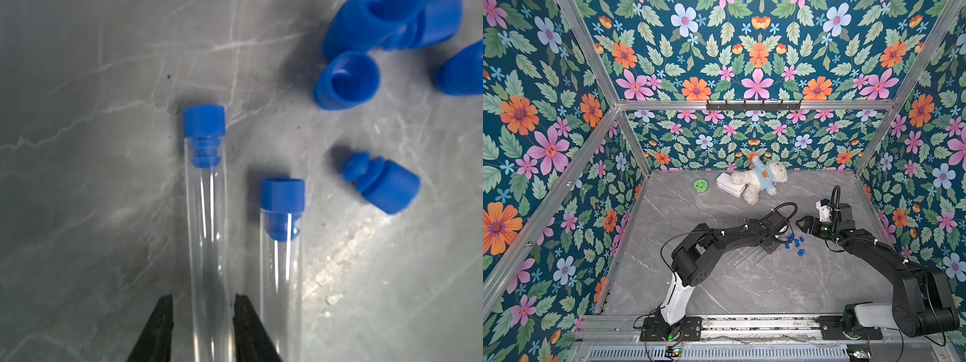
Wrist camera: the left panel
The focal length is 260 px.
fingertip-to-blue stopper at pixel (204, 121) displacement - left 2 mm / up 59 mm / forward 24 mm
